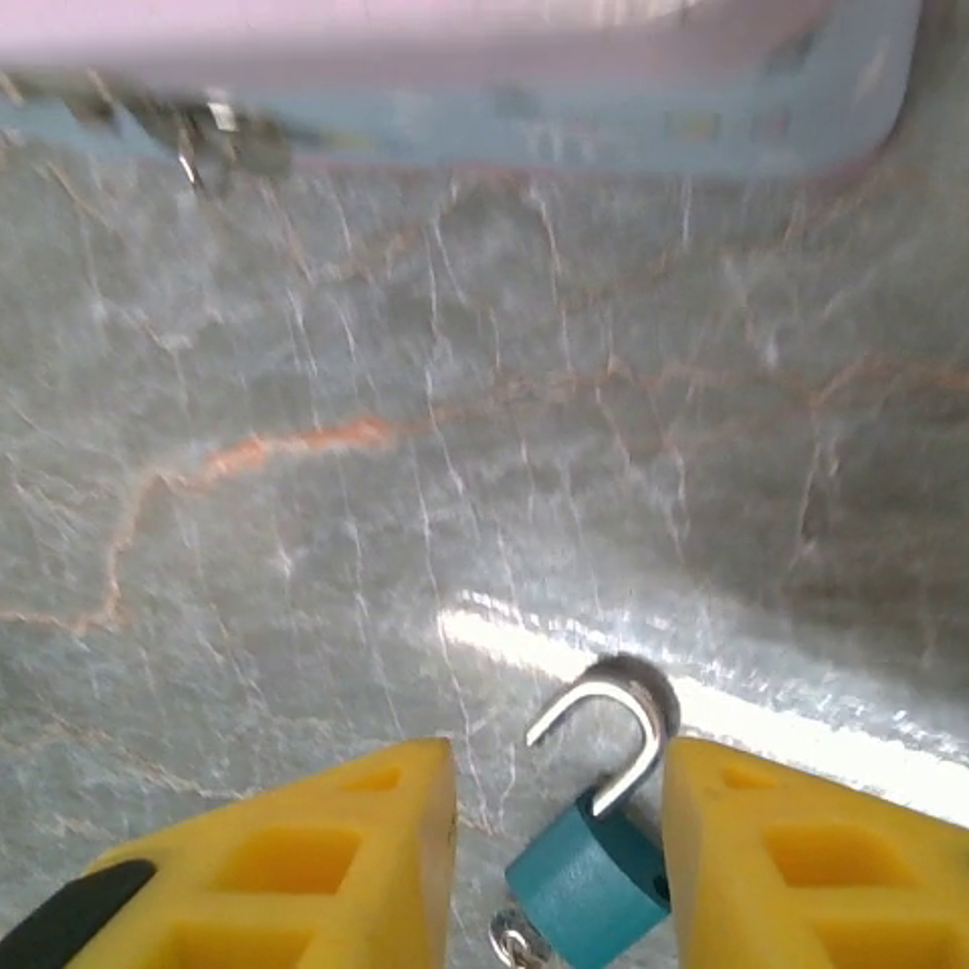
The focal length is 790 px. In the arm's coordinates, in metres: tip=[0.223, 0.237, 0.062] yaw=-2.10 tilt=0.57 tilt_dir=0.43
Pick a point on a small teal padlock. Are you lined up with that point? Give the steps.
Small teal padlock: pixel (586, 883)
Where the gripper would land: (687, 650)
Offset right in the image ≈ -0.014 m
Offset up in the image ≈ -0.042 m
Image right, in the arm's axes = (cos(yaw), sin(yaw)) = (cos(-2.10), sin(-2.10)) = (-0.505, -0.863)
Image up, in the arm's axes = (-sin(yaw), cos(yaw)) = (0.863, -0.505)
Move = offset right × image right + offset up × image up = -0.014 × (-0.505, -0.863) + (-0.042) × (0.863, -0.505) = (-0.029, 0.033) m
New position = tip + move = (0.223, 0.237) + (-0.029, 0.033) = (0.194, 0.270) m
Distance to move = √((-0.029)² + 0.033²) = 0.044 m
Lined up (within 0.02 m)? 0.044 ≥ 0.02, so no
